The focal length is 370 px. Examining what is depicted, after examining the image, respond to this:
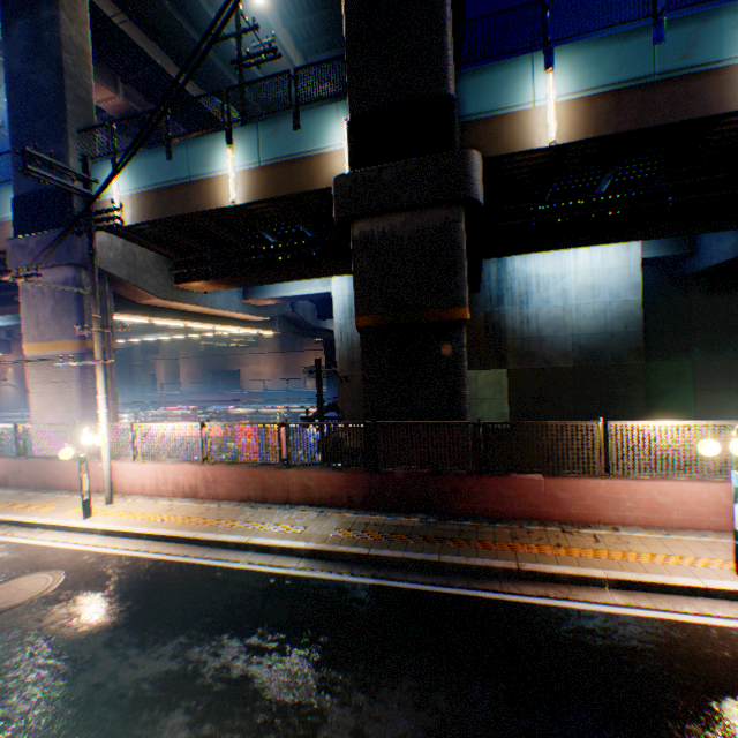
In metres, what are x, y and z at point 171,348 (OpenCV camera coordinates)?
(-35.30, -3.60, 65.88)

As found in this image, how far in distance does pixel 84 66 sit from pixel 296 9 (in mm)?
15125

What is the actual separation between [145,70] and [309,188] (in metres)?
24.2

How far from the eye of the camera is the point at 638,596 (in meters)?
5.91

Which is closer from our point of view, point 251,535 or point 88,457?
point 251,535

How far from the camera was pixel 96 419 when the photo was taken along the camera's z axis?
46.8 ft

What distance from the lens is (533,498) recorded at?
27.1 ft

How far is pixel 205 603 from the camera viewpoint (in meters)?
6.31

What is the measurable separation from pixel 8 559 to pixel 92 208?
9141 mm

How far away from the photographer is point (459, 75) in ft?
34.5

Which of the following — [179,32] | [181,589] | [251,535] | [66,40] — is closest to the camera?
[181,589]

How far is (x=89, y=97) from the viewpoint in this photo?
14648mm

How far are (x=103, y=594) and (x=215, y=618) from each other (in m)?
2.51

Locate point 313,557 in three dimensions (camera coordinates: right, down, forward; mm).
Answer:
(-1149, 3874, 7582)

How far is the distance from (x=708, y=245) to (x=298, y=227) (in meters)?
17.3

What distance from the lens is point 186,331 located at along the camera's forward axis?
39719 millimetres

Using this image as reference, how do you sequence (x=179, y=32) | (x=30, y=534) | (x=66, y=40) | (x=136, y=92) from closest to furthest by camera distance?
(x=30, y=534), (x=66, y=40), (x=179, y=32), (x=136, y=92)

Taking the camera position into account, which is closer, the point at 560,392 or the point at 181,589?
the point at 181,589

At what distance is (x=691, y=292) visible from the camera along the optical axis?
18406 millimetres

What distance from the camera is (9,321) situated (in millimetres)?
28375

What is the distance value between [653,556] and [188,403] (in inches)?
1219

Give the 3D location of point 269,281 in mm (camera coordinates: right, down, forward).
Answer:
(-4853, -4236, 17953)

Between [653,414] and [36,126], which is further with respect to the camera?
[653,414]
